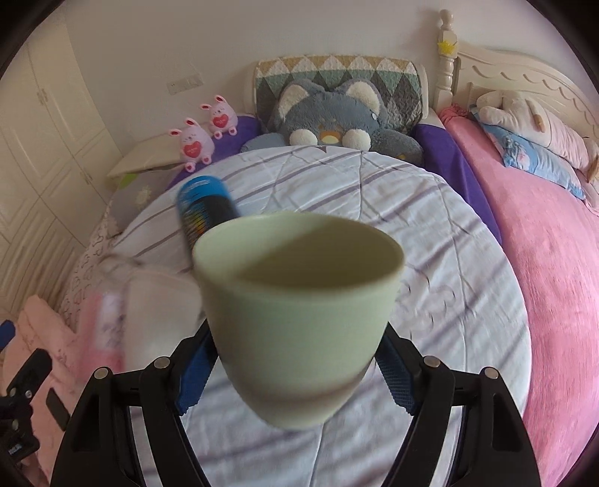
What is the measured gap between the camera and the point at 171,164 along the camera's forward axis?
98.8cm

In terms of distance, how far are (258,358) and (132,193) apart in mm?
1208

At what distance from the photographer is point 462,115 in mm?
690

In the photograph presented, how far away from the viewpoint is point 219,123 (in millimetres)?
701

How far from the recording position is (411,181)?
263 mm

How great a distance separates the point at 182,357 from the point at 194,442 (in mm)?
136

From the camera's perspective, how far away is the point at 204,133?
0.61 m

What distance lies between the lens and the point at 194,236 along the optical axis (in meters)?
0.18

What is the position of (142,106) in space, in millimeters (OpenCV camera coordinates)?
(-1041, -1026, 1066)

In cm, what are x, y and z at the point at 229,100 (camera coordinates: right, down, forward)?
(-35.8, -85.1, 101.4)

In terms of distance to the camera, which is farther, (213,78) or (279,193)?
(213,78)

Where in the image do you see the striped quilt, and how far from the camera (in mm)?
[449, 262], 194 mm

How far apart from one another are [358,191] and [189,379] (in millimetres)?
258

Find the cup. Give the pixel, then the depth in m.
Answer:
(300,318), 0.060 m

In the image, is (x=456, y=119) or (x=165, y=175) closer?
(x=456, y=119)

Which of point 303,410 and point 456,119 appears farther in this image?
point 456,119

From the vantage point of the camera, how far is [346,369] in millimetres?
76

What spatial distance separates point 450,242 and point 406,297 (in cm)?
8.7

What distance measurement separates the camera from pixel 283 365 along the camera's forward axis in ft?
0.23
